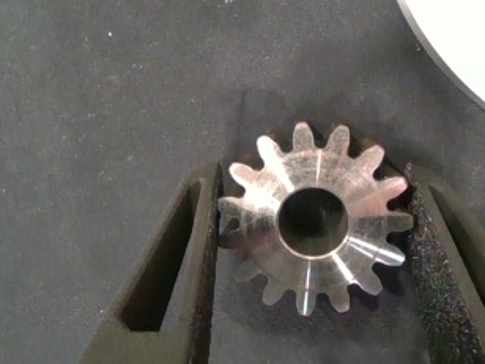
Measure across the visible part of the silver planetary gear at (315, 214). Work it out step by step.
Actual size ≈ 3.7 cm
Edges: (311, 129), (319, 296)
Apparent size = √((319 - 311)² + (296 - 129)²) = 167 px
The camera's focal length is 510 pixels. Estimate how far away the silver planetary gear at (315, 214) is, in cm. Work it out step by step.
Distance from the camera = focal length · actual size / apparent size = 510 · 3.7 / 167 = 11.3 cm
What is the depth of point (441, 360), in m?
0.095
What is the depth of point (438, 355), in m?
0.097
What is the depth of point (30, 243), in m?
0.140
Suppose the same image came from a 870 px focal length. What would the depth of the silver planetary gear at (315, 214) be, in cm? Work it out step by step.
Distance from the camera = focal length · actual size / apparent size = 870 · 3.7 / 167 = 19.3 cm
